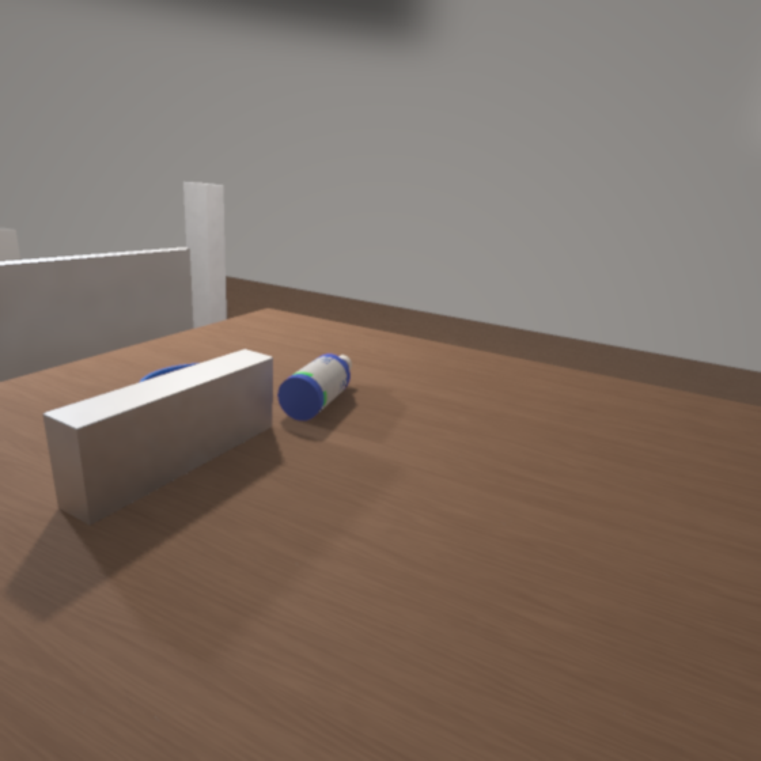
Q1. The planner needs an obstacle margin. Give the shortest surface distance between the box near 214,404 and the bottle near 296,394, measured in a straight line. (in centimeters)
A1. About 3cm.

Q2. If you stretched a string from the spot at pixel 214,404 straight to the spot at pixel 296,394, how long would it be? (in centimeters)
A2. About 14cm.

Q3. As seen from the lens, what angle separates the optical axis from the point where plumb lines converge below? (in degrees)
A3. About 69 degrees.

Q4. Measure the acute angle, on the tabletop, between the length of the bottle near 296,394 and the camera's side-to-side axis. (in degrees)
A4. About 73 degrees.

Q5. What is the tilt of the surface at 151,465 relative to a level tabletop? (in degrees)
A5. About 90 degrees.

